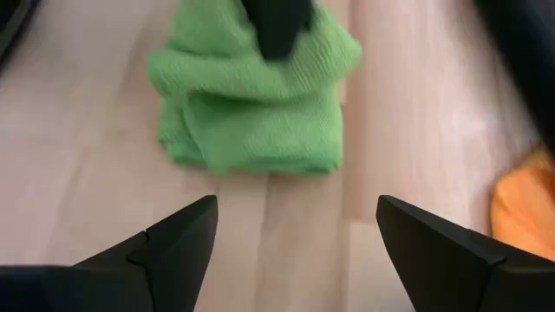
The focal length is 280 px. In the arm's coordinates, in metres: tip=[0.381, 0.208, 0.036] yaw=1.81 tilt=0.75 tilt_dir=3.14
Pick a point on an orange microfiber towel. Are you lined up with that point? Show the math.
Orange microfiber towel: at (523, 204)
Spot straight below the gripper: (276, 223)
Offset right in the picture ≈ 0.166 m
Offset up in the picture ≈ 0.016 m
Picture right, in the arm's axes = (cos(yaw), sin(yaw)) = (cos(1.81), sin(1.81)) = (-0.237, 0.972)
Picture up, in the arm's axes = (-sin(yaw), cos(yaw)) = (-0.972, -0.237)
Move = offset right · picture right + offset up · picture up = 0.166 · (-0.237, 0.972) + 0.016 · (-0.972, -0.237) = (-0.055, 0.158) m
Goal = tip + move = (0.381, 0.208) + (-0.055, 0.158) = (0.326, 0.366) m
Distance to move = √((-0.055)² + 0.158²) = 0.167 m
Lined up (within 0.02 m)? 0.167 ≥ 0.02, so no
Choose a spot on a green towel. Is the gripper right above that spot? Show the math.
Green towel: at (251, 116)
Spot straight below the gripper: (276, 223)
Offset right in the picture ≈ -0.020 m
Offset up in the picture ≈ 0.043 m
Picture right, in the arm's axes = (cos(yaw), sin(yaw)) = (cos(1.81), sin(1.81)) = (-0.237, 0.972)
Picture up, in the arm's axes = (-sin(yaw), cos(yaw)) = (-0.972, -0.237)
Move = offset right · picture right + offset up · picture up = -0.020 · (-0.237, 0.972) + 0.043 · (-0.972, -0.237) = (-0.037, -0.030) m
Goal = tip + move = (0.381, 0.208) + (-0.037, -0.030) = (0.344, 0.178) m
Distance to move = √((-0.037)² + (-0.030)²) = 0.048 m
Lined up (within 0.02 m)? 0.048 ≥ 0.02, so no
